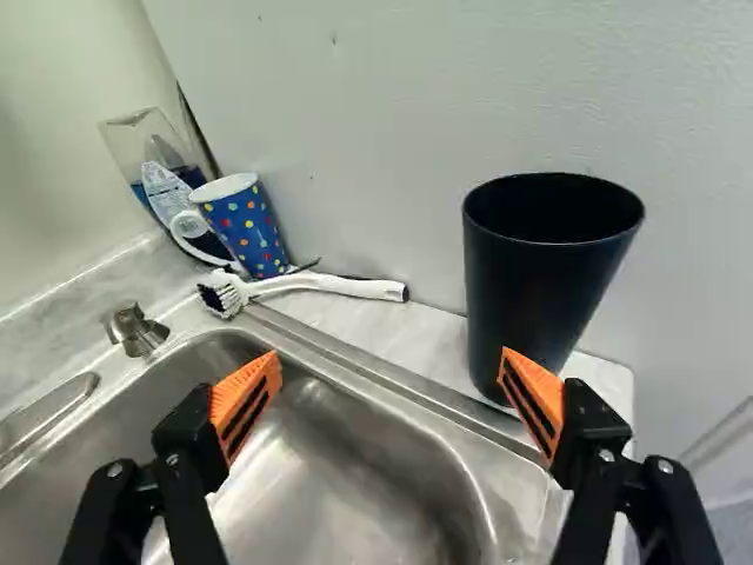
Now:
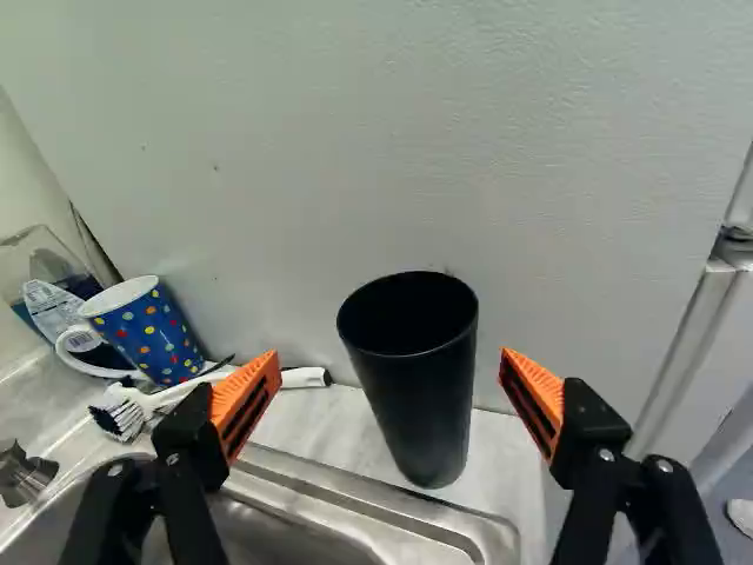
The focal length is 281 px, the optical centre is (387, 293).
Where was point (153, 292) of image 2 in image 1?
[253, 188]
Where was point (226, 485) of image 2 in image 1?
[310, 366]
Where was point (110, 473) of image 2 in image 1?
on the gripper
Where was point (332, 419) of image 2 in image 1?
[408, 331]
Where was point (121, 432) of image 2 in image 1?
[224, 310]
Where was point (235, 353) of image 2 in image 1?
[319, 260]
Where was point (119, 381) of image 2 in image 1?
[222, 268]
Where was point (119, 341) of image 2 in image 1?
[223, 230]
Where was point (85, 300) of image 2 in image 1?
[194, 188]
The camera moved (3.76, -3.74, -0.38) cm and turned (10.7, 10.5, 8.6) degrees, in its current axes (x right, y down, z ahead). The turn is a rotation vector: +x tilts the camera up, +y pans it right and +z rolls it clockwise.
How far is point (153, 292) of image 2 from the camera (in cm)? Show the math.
Same point in image 1: (253, 188)
Lens distortion: small
Corrected for the turn = (253, 188) rotated by (-10.7, -10.5, -8.6) degrees = (180, 262)
Parallax in y = 262 − 292 = -30 px
Pixels from centre = 262 − 293 = -31 px
Depth = (focal length × move down − pixels from centre × move ahead) ÷ parallax = (281 × (-3.74) − (-31) × (-0.38)) ÷ (-30) = (-1050.94 − 11.78) ÷ (-30) = -1062.72 ÷ (-30) = 35.4 cm
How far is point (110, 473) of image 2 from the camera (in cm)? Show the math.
Same point in image 1: it moves with the camera, so can't triangulate
Depth by eye ≈ 9.8 cm
